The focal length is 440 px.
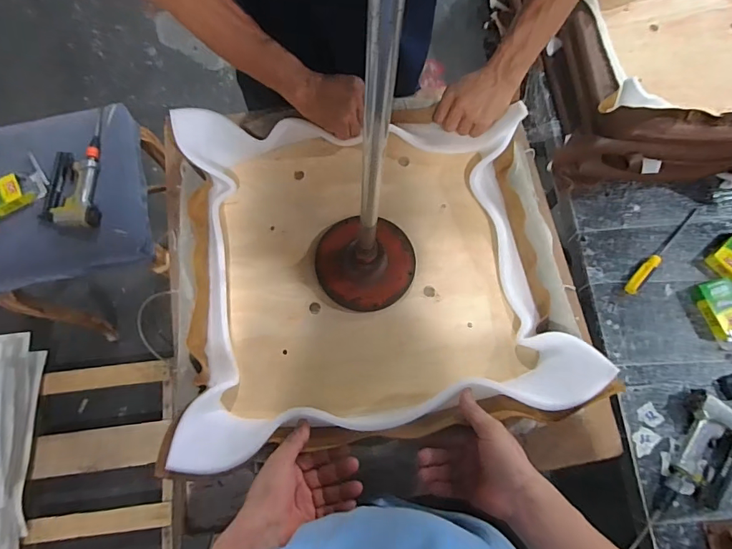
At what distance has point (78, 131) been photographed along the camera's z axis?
3.744ft

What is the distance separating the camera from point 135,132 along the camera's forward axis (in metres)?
1.24

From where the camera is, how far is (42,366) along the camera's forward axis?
5.146 ft

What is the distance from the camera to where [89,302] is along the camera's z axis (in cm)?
173.0

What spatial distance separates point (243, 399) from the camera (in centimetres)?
61.1

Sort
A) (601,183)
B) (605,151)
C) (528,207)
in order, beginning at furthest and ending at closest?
(601,183) > (605,151) > (528,207)

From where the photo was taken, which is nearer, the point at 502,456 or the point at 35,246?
the point at 502,456

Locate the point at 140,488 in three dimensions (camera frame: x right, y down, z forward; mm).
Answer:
(-835, 795, 1648)

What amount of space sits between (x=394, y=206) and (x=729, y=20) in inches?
34.61

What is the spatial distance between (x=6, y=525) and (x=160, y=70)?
1851 mm

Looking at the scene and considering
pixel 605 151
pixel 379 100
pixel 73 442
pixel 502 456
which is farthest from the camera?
pixel 73 442

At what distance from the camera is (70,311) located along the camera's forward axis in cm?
143.0

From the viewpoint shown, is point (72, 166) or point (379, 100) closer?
point (379, 100)

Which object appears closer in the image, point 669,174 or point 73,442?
point 669,174

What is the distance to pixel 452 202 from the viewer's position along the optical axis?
70.0cm

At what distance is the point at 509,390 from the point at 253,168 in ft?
1.66

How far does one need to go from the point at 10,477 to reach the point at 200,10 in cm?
154.2

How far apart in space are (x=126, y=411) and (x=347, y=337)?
1.39 metres

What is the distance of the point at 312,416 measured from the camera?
1.792ft

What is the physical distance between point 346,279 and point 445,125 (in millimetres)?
282

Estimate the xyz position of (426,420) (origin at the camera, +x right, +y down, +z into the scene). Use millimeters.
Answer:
(77, 185, 565)

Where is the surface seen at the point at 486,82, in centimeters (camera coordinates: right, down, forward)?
(17.4, -27.7, 64.1)

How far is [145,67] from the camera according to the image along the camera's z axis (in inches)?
81.58
